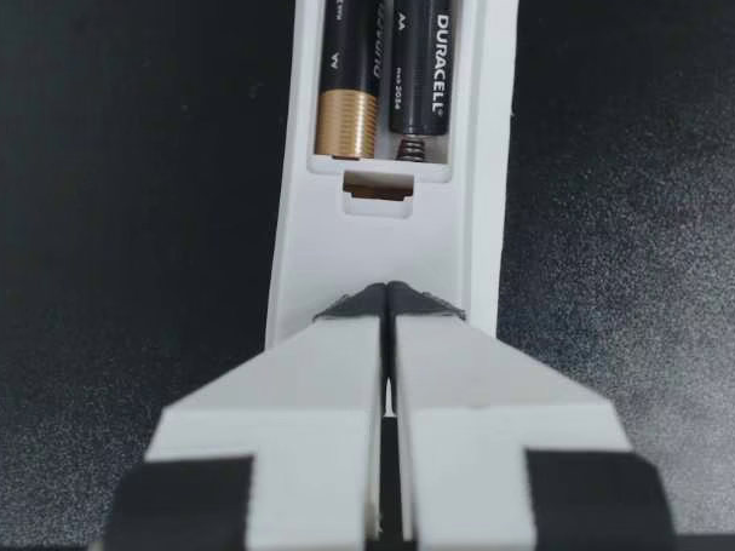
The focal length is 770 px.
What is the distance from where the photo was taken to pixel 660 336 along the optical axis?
0.615 ft

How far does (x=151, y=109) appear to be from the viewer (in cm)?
19.1

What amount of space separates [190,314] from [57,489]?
5.2 centimetres

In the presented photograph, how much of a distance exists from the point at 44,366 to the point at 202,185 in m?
0.057

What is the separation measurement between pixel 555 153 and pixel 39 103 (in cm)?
12.7

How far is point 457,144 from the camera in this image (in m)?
0.173

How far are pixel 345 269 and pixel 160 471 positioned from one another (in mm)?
108

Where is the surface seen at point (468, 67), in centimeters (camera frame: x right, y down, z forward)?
(2.3, -4.8, 17.5)

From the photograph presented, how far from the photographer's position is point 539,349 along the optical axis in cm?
18.8

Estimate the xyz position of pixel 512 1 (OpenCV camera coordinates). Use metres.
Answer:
(0.034, -0.064, 0.179)

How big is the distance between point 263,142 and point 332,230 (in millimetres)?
36

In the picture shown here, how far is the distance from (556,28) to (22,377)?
0.156 m

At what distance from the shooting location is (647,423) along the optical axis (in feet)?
0.611

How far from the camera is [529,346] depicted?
188mm

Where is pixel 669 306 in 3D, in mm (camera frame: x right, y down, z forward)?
(74, 8, 188)

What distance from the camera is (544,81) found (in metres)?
0.191

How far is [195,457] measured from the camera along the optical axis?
63 mm

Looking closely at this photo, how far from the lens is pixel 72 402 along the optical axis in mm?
188
